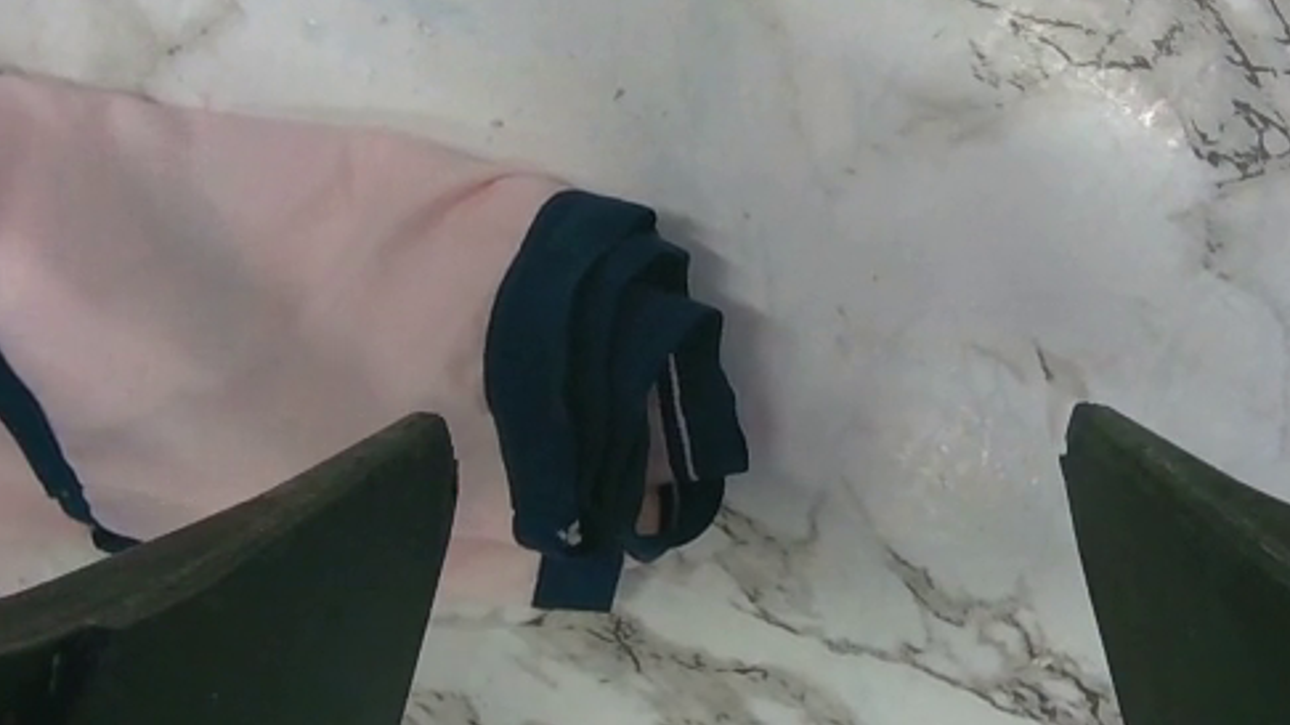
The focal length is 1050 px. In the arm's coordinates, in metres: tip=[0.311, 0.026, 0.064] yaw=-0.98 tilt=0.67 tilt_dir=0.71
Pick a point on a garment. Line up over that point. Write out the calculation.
Garment: pixel (221, 296)
Where the gripper would land: (790, 341)
Offset right in the image ≈ -0.113 m
Offset up in the image ≈ 0.008 m
Image right, in the arm's axes = (cos(yaw), sin(yaw)) = (cos(-0.98), sin(-0.98)) = (0.557, -0.830)
Image up, in the arm's axes = (-sin(yaw), cos(yaw)) = (0.830, 0.557)
Move = offset right × image right + offset up × image up = -0.113 × (0.557, -0.830) + 0.008 × (0.830, 0.557) = (-0.056, 0.098) m
Target = tip + move = (0.311, 0.026) + (-0.056, 0.098) = (0.255, 0.124) m
Length of the move = √((-0.056)² + 0.098²) = 0.113 m
Lined up before moving (within 0.02 m)? 0.113 ≥ 0.02, so no
